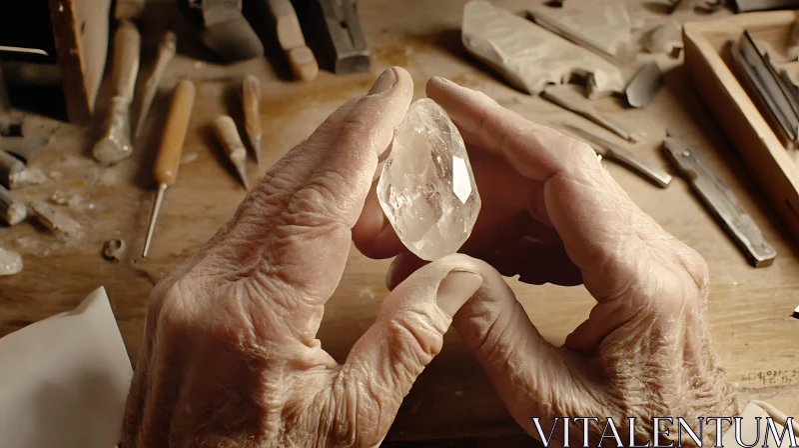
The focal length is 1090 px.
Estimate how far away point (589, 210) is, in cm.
43.2
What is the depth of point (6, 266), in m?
0.538
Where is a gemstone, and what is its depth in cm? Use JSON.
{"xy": [429, 184], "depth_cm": 44.4}
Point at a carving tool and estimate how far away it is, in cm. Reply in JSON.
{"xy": [170, 149], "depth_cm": 59.0}
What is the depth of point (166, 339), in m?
0.403
